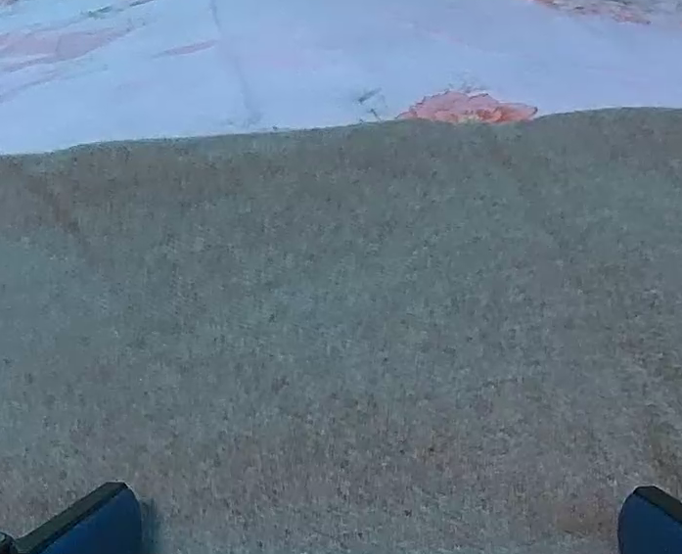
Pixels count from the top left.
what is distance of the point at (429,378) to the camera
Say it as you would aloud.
Seven inches
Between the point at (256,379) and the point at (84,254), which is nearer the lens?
The point at (256,379)
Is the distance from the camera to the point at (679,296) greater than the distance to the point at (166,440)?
Yes
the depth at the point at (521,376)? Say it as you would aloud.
Seven inches
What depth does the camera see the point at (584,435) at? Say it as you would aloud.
Six inches
